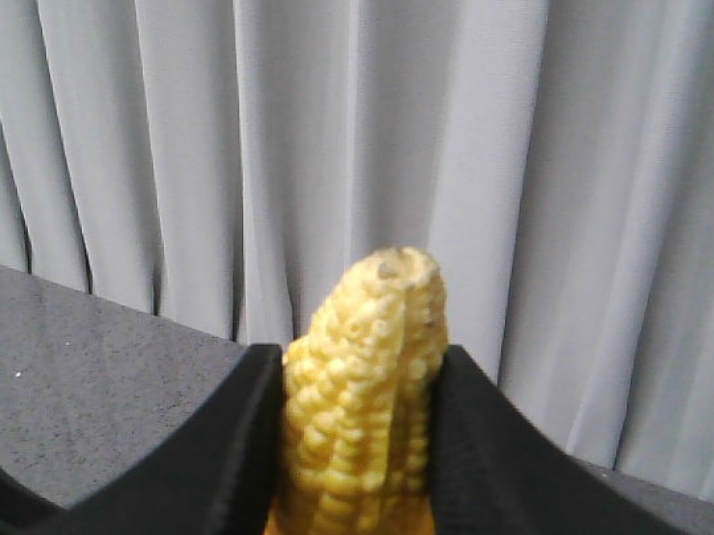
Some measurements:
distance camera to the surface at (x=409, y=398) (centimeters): 9.5
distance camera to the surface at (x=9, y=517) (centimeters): 36.3
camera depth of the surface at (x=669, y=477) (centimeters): 67.9
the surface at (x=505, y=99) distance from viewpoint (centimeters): 56.4
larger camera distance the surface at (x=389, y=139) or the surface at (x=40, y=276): surface at (x=40, y=276)
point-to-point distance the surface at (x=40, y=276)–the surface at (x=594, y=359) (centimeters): 80.6
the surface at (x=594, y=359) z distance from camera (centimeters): 64.6
